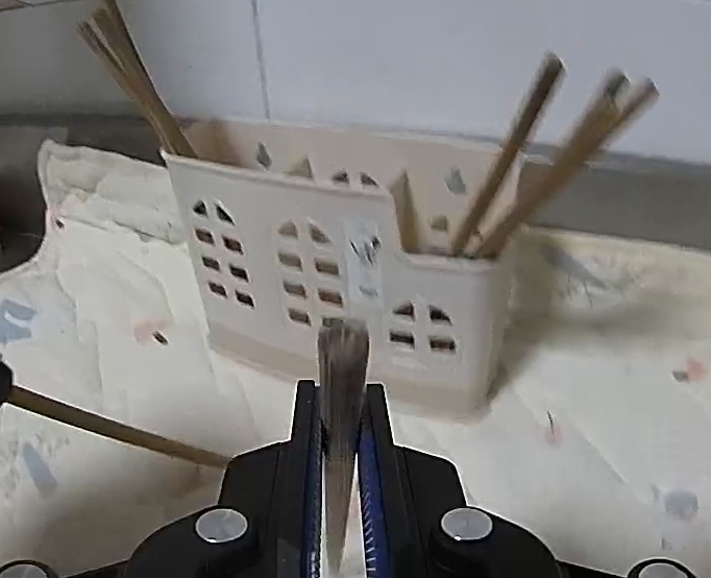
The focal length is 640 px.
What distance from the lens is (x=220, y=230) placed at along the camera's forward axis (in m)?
0.358

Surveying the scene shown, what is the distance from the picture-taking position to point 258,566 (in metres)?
0.077

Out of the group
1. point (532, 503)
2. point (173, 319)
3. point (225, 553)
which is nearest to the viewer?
point (225, 553)

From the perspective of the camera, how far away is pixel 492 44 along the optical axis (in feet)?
1.244

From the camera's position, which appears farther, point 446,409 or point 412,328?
point 446,409

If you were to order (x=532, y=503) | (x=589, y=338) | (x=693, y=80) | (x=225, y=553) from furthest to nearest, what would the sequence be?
(x=589, y=338), (x=693, y=80), (x=532, y=503), (x=225, y=553)

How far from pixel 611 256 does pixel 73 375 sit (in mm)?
367

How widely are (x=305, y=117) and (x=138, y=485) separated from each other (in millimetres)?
279

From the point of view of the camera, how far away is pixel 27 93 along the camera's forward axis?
0.535 metres

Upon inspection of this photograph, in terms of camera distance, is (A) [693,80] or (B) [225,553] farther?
(A) [693,80]

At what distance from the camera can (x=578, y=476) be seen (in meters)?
0.322

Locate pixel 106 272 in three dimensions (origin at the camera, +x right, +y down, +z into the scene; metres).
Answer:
(-0.199, -0.011, 0.489)

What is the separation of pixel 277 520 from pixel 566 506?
0.265m

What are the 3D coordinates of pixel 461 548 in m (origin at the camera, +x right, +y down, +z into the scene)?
(0.013, 0.033, 0.076)

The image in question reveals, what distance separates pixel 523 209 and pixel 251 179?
5.42 inches

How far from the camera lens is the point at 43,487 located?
0.328m

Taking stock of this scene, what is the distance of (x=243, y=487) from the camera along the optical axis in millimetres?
93

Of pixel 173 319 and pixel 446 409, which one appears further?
pixel 173 319

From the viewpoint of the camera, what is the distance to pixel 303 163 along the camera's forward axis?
37.9 cm

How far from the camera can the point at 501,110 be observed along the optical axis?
1.320 feet

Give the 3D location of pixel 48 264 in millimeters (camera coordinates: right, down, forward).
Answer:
(-261, -18, 504)

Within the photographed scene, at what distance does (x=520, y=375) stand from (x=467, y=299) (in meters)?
0.099

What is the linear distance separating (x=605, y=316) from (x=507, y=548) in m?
0.359
